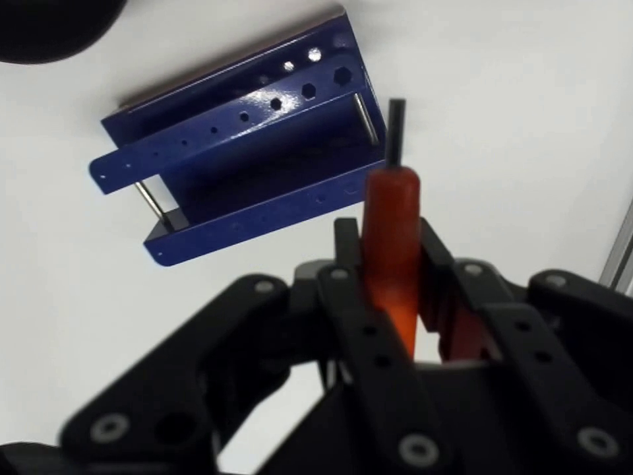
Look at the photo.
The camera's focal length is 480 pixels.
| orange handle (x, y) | 392,210 |
